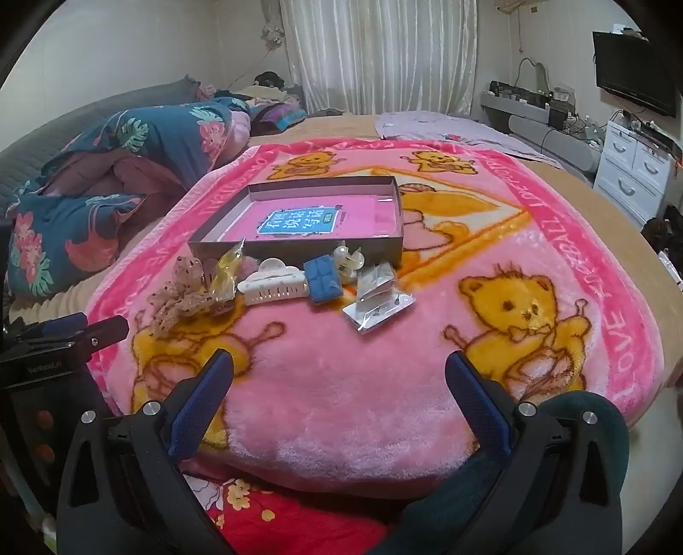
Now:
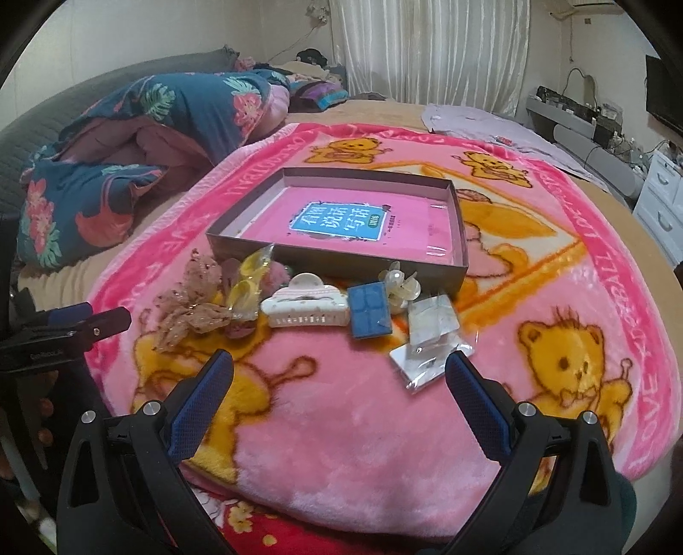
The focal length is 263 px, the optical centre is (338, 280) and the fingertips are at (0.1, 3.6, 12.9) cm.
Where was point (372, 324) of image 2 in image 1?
[325, 287]
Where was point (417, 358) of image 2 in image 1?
[364, 308]
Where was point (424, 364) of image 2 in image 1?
[370, 312]
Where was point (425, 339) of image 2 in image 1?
[367, 292]
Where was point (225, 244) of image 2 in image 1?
[204, 249]
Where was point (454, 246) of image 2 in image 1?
[397, 228]
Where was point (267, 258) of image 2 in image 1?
[239, 251]
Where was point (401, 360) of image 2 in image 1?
[351, 313]
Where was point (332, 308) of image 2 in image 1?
[293, 280]
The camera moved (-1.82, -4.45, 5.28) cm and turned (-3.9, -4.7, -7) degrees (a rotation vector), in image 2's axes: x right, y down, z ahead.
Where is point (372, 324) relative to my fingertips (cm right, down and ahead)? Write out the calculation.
Match in image 1: (325, 287)
Lens distortion: small
Without the rotation = (325, 287) rotated by (3.9, 4.7, 7) degrees = (347, 269)
Parallax in y = 269 - 324 = -55 px
Pixels from centre = 269 - 280 = -11 px
Depth = (focal length · move down - pixels from centre · move ahead) / parallax = (263 · (-4.45) - (-11) · 5.28) / (-55) = (-1170.35 - (-58.08)) / (-55) = -1112.27 / (-55) = 20.2 cm
Right of the camera = (x - centre x) · depth / focal length = (372 - 338) · 20.2 / 263 = 2.6 cm
Down from the camera = (y - centre y) · depth / focal length = (324 - 280) · 20.2 / 263 = 3.4 cm
Offset = (right, down, depth) - fingertips = (2.6, 3.4, 20.2) - (0.1, 3.6, 12.9) = (2.5, -0.2, 7.3) cm
Between the fingers? no
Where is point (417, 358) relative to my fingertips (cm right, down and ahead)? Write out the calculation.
Match in image 1: (364, 308)
Lens distortion: too large to triangulate
Depth by eye ≈ 18.9 cm
Right of the camera ≈ 6.1 cm
Down from the camera ≈ 6.0 cm
Offset = (right, down, depth) - fingertips = (6.1, 6.0, 18.9) - (0.1, 3.6, 12.9) = (6.0, 2.4, 6.0) cm
Between the fingers? no
